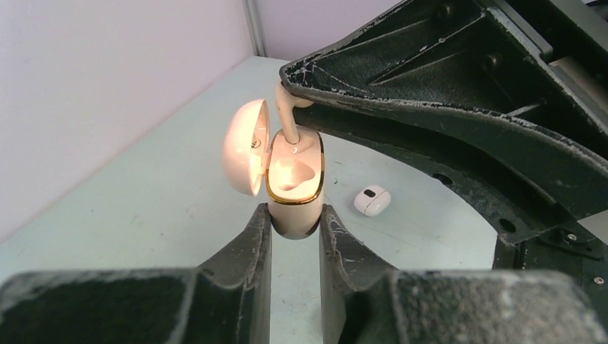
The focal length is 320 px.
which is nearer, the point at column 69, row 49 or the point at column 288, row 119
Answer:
the point at column 288, row 119
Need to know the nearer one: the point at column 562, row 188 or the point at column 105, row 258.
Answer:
the point at column 562, row 188
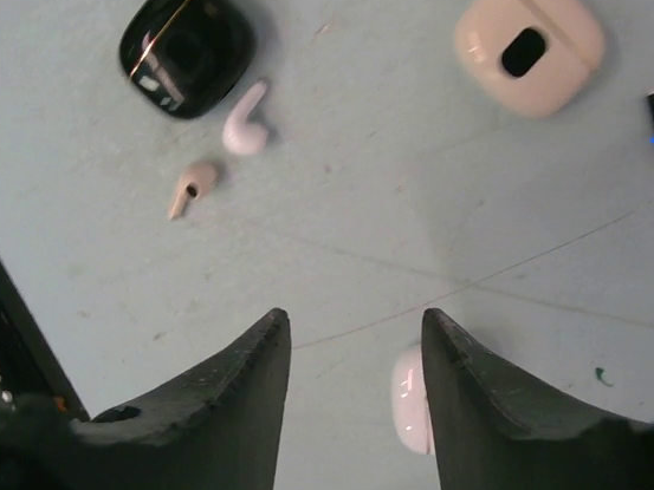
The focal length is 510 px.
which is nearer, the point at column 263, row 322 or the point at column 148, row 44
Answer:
the point at column 263, row 322
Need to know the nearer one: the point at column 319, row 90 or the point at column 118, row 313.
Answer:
the point at column 319, row 90
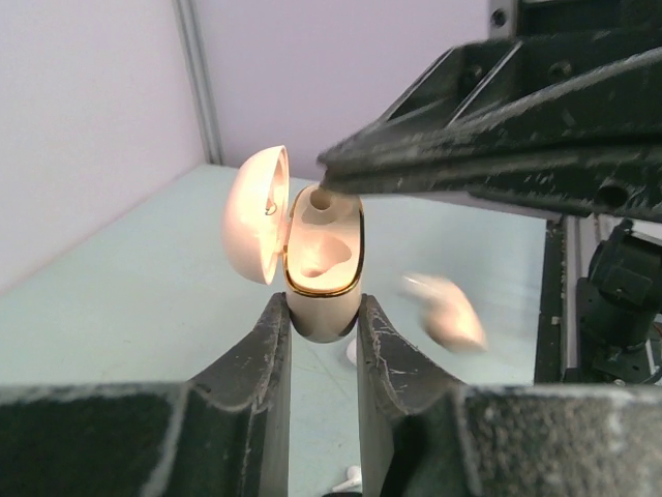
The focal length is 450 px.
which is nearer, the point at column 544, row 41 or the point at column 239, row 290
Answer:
the point at column 544, row 41
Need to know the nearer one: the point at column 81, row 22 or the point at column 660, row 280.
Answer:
the point at column 660, row 280
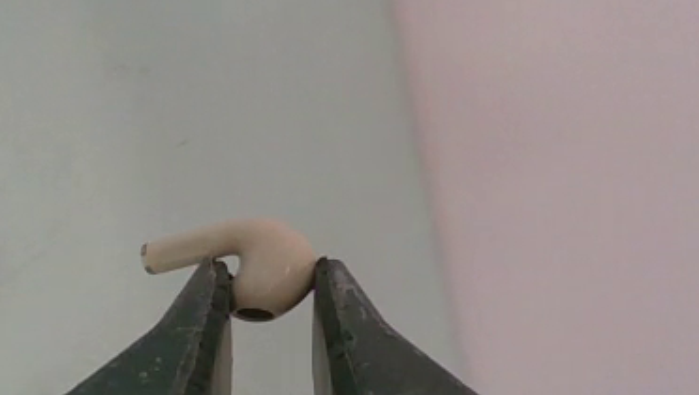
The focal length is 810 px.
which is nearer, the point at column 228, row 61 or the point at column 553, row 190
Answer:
the point at column 228, row 61
